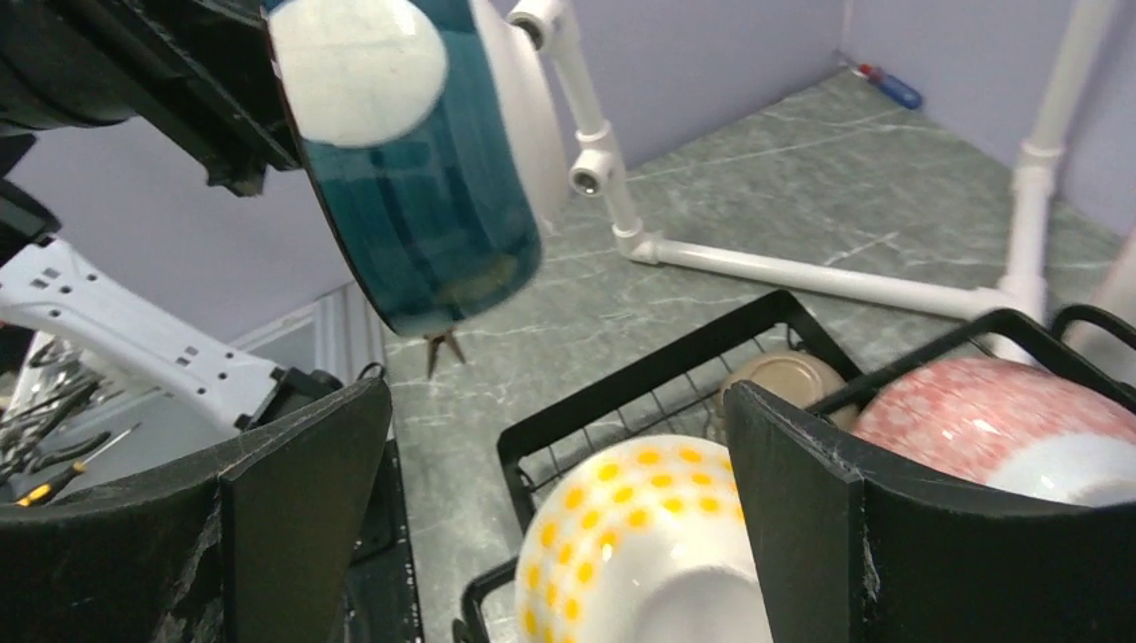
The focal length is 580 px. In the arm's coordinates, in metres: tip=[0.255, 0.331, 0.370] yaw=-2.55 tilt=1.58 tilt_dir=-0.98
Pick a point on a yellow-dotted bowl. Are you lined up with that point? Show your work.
Yellow-dotted bowl: at (636, 572)
Where the gripper would land, going straight down: (620, 502)
Error right in the image ≈ 0.005 m
Error up in the image ≈ -0.025 m
Image right, in the arm's axes = (cos(yaw), sin(yaw)) = (cos(-2.55), sin(-2.55)) = (-0.830, -0.558)
Image up, in the arm's axes = (-sin(yaw), cos(yaw)) = (0.558, -0.830)
Move = error right × image right + error up × image up = 0.005 × (-0.830, -0.558) + (-0.025) × (0.558, -0.830) = (-0.018, 0.018) m
Goal = tip + move = (0.255, 0.331) + (-0.018, 0.018) = (0.237, 0.349) m
Length of the move = √((-0.018)² + 0.018²) = 0.025 m
Lined up (within 0.02 m)? 0.025 ≥ 0.02, so no
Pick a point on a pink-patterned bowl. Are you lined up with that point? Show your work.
Pink-patterned bowl: at (979, 415)
Where the gripper would land, going straight down: (620, 502)
Error right in the image ≈ 0.118 m
Error up in the image ≈ 0.015 m
Image right, in the arm's axes = (cos(yaw), sin(yaw)) = (cos(-2.55), sin(-2.55)) = (-0.830, -0.558)
Image up, in the arm's axes = (-sin(yaw), cos(yaw)) = (0.558, -0.830)
Move = error right × image right + error up × image up = 0.118 × (-0.830, -0.558) + 0.015 × (0.558, -0.830) = (-0.090, -0.078) m
Goal = tip + move = (0.255, 0.331) + (-0.090, -0.078) = (0.165, 0.253) m
Length of the move = √((-0.090)² + (-0.078)²) = 0.119 m
Lined up (within 0.02 m)? 0.119 ≥ 0.02, so no
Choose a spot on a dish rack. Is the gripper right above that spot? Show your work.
Dish rack: at (649, 401)
Where the gripper would land, going straight down: (620, 502)
Error right in the image ≈ -0.028 m (measured in the arm's xy plane; from this camera angle, the point appears right of the landing spot)
Error up in the image ≈ 0.214 m
Image right, in the arm's axes = (cos(yaw), sin(yaw)) = (cos(-2.55), sin(-2.55)) = (-0.830, -0.558)
Image up, in the arm's axes = (-sin(yaw), cos(yaw)) = (0.558, -0.830)
Move = error right × image right + error up × image up = -0.028 × (-0.830, -0.558) + 0.214 × (0.558, -0.830) = (0.143, -0.162) m
Goal = tip + move = (0.255, 0.331) + (0.143, -0.162) = (0.398, 0.169) m
Length of the move = √(0.143² + (-0.162)²) = 0.216 m
Lined up (within 0.02 m)? 0.216 ≥ 0.02, so no
